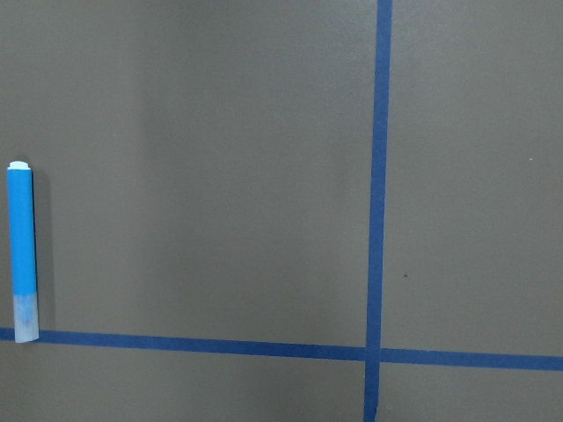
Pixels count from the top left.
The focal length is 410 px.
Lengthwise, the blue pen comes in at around 0.136 m.
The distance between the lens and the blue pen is 0.298 m.
